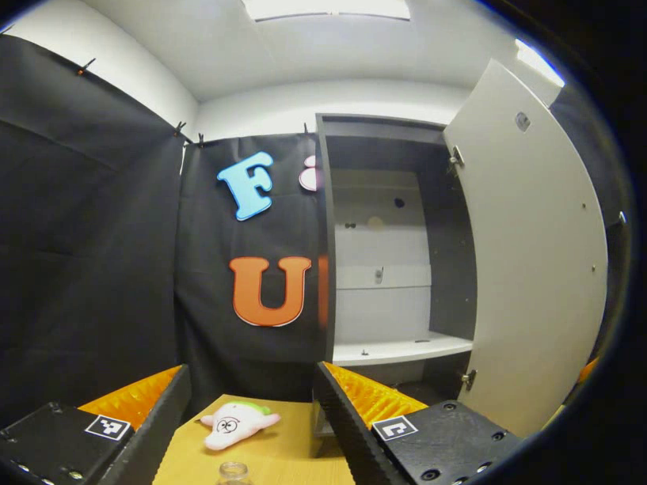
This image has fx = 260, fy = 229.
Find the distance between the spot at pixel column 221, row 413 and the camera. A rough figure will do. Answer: ~46 centimeters
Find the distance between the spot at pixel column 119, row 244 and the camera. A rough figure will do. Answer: ~63 centimeters
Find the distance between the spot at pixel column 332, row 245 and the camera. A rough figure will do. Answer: ~46 centimeters
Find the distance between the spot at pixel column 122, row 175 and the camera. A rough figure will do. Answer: ~65 centimeters
